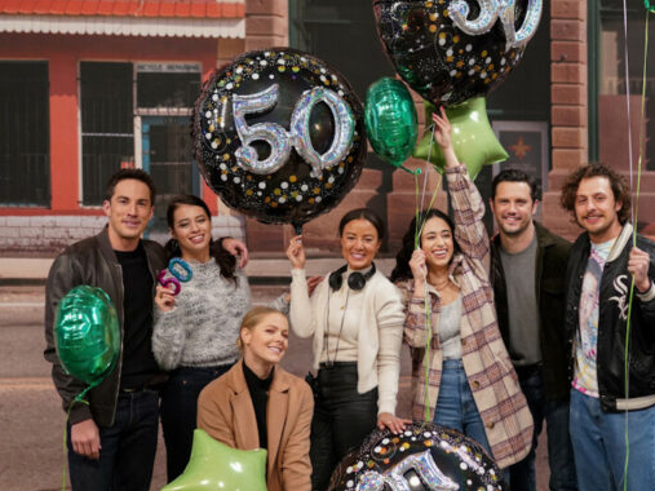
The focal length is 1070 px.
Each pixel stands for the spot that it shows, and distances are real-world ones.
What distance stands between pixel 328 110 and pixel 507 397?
106 centimetres

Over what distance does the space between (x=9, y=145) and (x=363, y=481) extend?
2.60m

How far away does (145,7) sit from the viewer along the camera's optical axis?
4.72 meters

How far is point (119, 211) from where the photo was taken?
130 inches

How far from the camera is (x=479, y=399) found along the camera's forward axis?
10.9 feet

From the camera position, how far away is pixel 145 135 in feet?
15.6

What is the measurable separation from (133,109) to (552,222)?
1.91 metres

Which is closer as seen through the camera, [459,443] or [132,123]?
[459,443]

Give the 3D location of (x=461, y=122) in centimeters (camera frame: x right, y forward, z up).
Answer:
(41, 328, 38)

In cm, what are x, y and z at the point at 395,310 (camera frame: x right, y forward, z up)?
(21, 329, -20)

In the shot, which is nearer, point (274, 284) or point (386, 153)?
point (386, 153)

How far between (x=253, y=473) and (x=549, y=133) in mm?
2384

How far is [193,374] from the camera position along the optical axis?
343 centimetres

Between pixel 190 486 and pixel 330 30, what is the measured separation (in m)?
2.44

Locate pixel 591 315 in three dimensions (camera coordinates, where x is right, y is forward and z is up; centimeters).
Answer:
(78, 312, -21)

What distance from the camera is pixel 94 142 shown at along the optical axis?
15.6 ft

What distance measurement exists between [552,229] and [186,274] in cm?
199

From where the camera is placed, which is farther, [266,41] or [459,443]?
[266,41]

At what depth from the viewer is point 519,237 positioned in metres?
3.48

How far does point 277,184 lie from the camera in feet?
10.2

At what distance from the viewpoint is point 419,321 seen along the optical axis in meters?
3.29
